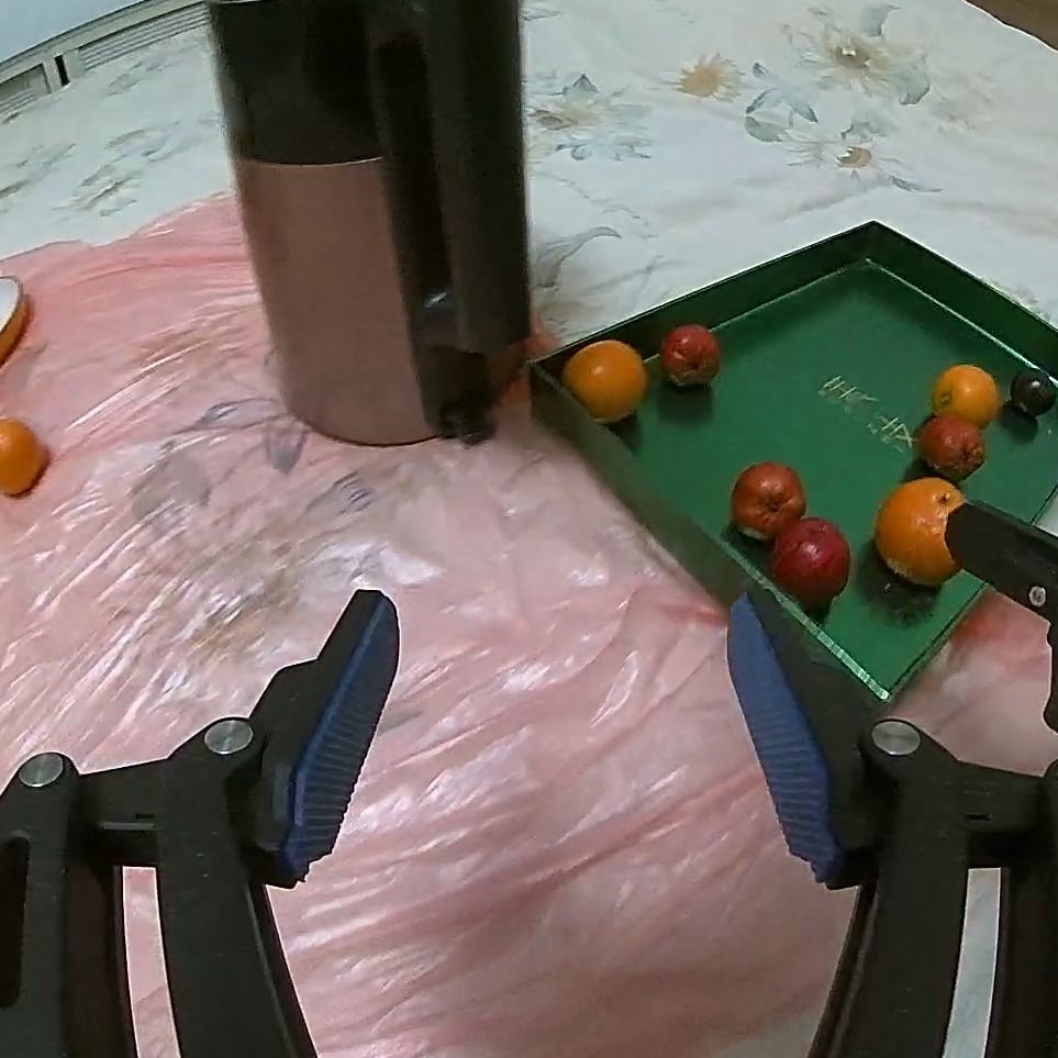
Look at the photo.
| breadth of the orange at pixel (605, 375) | 3.6cm |
